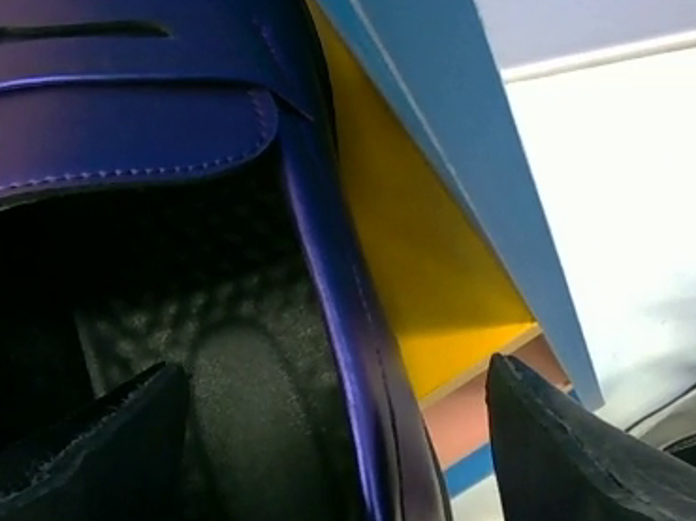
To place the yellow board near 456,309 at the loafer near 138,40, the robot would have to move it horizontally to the left in the image.
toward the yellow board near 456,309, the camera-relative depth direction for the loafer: farther
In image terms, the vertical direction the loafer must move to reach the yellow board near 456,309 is down.
